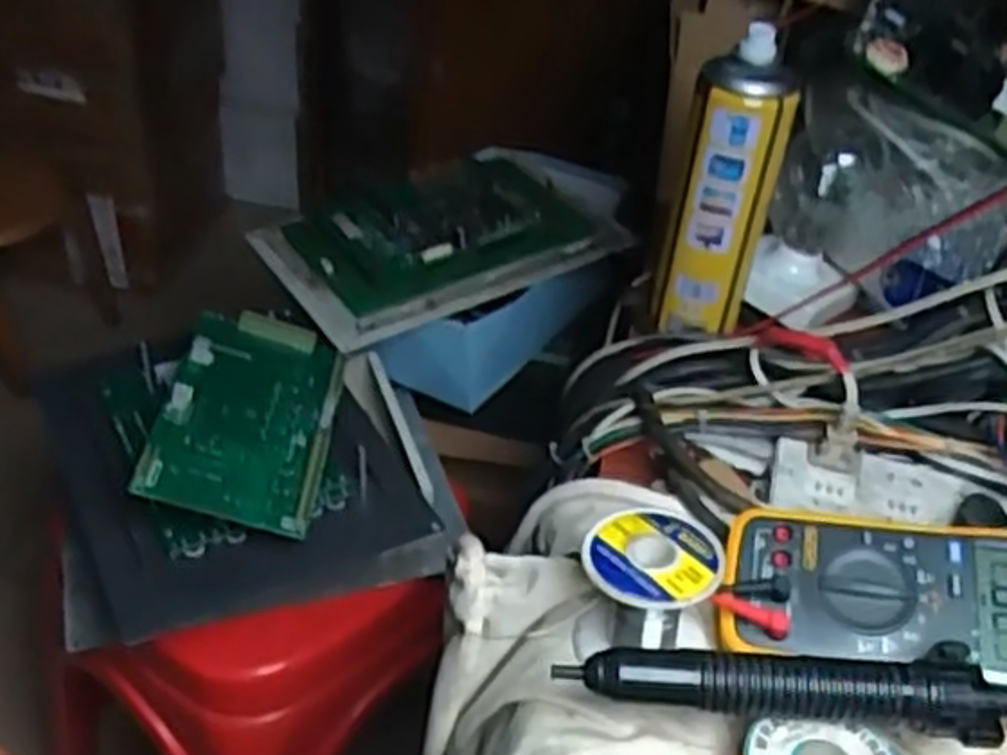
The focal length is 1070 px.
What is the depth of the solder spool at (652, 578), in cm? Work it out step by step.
Endpoints: (580, 563), (724, 563)
Physical span: about 7.0 cm
Span in the image = 724 - 580 = 144 px
Depth = focal length * physical span / span in the image = 1070 * 7.0 / 144 = 52.0 cm
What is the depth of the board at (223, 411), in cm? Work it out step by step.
Endpoints: (272, 317), (215, 518)
Physical span: about 15.5 cm
Span in the image = sqrt((272 - 215)^2 + (518 - 317)^2) = 209 px
Depth = focal length * physical span / span in the image = 1070 * 15.5 / 209 = 79.4 cm
